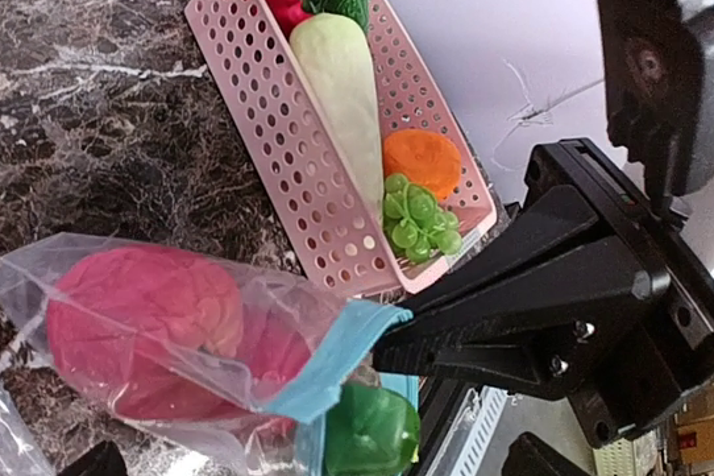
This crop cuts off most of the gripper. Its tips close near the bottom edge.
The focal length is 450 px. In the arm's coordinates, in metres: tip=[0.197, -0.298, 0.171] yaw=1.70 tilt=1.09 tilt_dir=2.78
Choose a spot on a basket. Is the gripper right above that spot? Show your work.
Basket: at (343, 251)
Where the gripper would land: (106, 444)
Gap right in the picture ≈ 0.126 m
Gap up in the picture ≈ 0.130 m
Picture right, in the arm's axes = (cos(yaw), sin(yaw)) = (cos(1.70), sin(1.70)) = (-0.129, 0.992)
Picture up, in the arm's axes = (-sin(yaw), cos(yaw)) = (-0.992, -0.129)
Move = gap right · picture right + gap up · picture up = 0.126 · (-0.129, 0.992) + 0.130 · (-0.992, -0.129) = (-0.145, 0.108) m
Goal = tip + move = (0.197, -0.298) + (-0.145, 0.108) = (0.052, -0.190) m
Distance to move = √((-0.145)² + 0.108²) = 0.181 m
Lined up (within 0.02 m)? 0.181 ≥ 0.02, so no
